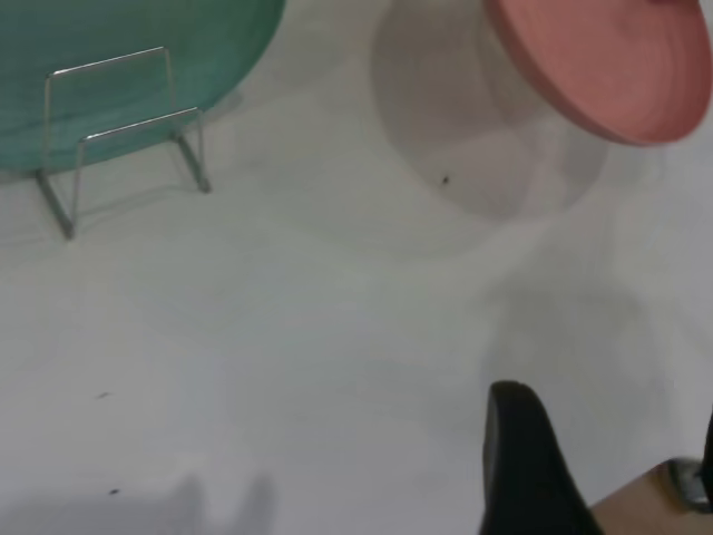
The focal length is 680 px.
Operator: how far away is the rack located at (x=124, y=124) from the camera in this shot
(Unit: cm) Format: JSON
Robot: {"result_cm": 40.5}
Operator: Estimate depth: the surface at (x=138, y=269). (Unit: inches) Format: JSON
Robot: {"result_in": 15.8}
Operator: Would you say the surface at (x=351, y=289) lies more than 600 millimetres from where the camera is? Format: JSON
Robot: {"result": false}
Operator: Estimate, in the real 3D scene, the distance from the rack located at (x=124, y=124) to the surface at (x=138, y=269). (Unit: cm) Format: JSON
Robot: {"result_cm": 8.6}
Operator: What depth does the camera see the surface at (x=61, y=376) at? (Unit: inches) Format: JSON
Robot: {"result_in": 14.7}
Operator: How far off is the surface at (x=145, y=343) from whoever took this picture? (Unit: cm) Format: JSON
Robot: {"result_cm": 39.1}
